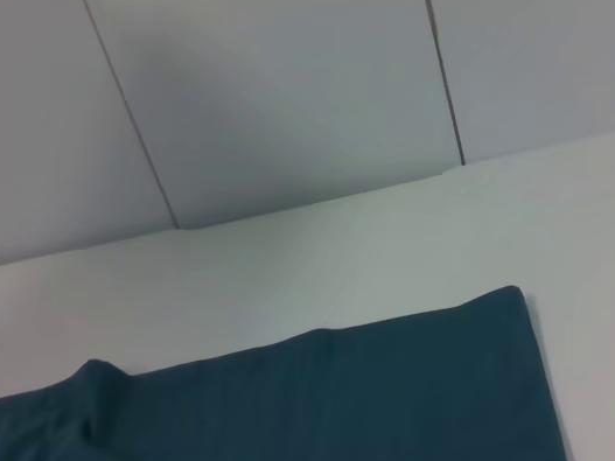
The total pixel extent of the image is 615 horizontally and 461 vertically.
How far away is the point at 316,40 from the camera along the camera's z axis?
31.57 inches

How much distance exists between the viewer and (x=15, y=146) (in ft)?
3.11

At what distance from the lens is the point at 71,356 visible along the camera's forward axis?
2.262 ft

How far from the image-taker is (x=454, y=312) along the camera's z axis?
21.46 inches

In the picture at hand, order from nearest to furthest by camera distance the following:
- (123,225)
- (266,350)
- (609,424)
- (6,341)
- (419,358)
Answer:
(609,424) < (419,358) < (266,350) < (6,341) < (123,225)

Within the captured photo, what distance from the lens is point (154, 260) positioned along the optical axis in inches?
34.30

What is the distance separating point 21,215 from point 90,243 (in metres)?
0.10

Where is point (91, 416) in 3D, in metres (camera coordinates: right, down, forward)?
(-0.166, 0.143, 0.550)

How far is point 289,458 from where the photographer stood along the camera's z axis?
0.45 meters

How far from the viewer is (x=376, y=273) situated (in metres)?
0.66

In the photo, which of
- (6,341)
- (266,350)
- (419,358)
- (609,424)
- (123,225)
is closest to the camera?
(609,424)

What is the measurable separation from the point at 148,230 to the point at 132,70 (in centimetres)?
21.8

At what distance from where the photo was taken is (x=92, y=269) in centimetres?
91.0

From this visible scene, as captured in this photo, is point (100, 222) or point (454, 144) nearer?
point (454, 144)

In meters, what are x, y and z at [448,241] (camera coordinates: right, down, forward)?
(0.135, 0.010, 0.673)

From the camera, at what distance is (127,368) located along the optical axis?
630 millimetres

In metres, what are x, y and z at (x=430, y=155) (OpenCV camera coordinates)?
(0.146, -0.089, 0.841)

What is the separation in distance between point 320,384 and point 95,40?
0.55 m

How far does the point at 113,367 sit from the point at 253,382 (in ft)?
0.44

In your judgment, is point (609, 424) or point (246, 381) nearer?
point (609, 424)

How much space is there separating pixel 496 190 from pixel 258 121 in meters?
0.30

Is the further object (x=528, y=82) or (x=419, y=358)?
(x=528, y=82)

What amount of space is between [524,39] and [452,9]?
0.275 ft
